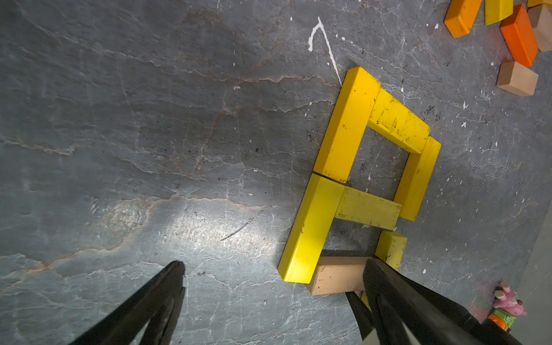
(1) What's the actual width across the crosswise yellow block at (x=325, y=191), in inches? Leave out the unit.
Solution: 1.3
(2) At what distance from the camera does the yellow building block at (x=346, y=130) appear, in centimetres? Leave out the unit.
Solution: 16.4
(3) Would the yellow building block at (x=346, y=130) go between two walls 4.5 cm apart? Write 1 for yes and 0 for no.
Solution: 1
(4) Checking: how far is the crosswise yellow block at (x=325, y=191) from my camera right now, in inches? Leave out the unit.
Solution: 6.6
